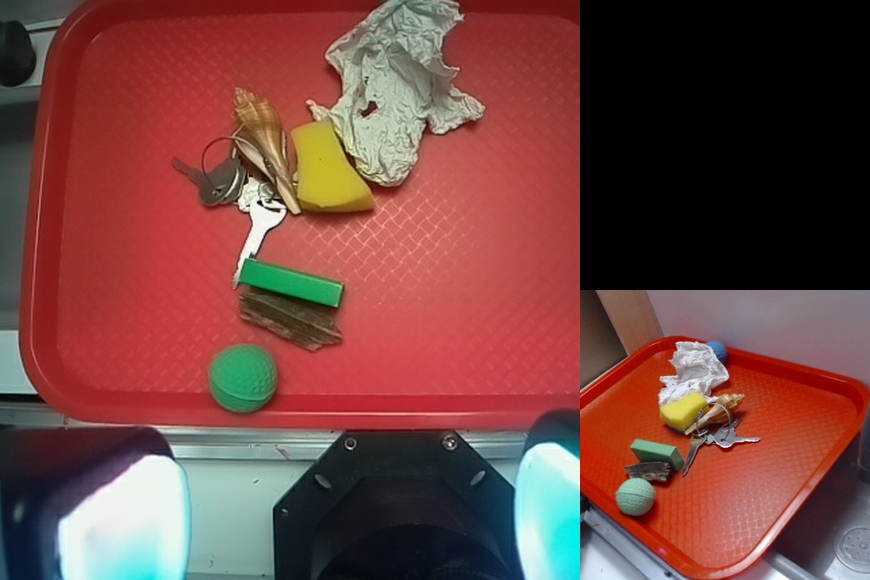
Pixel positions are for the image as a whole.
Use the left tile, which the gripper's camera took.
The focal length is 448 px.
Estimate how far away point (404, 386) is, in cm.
30.1
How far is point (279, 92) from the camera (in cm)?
32.5
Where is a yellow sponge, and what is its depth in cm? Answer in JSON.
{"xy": [328, 178], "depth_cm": 30.5}
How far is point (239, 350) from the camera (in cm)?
28.8
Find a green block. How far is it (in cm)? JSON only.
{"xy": [290, 282], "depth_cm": 29.4}
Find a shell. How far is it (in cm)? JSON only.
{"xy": [262, 131], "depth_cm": 30.5}
